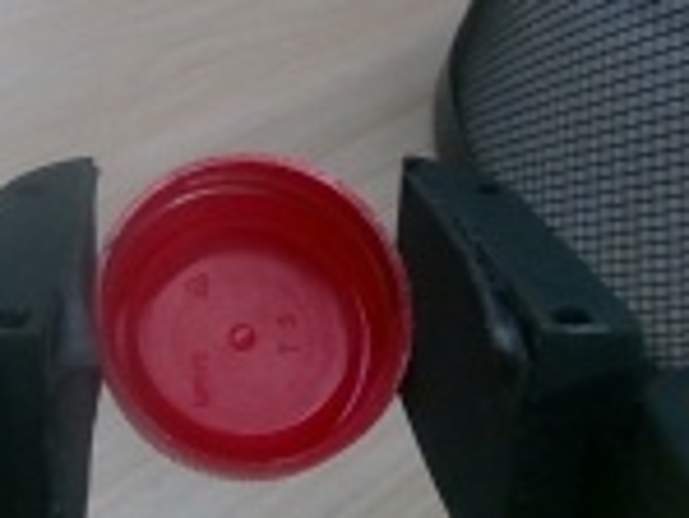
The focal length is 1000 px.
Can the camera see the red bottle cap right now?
Yes.

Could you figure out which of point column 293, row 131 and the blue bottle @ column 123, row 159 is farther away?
I can't answer that: there isn't a blue bottle in the photo.

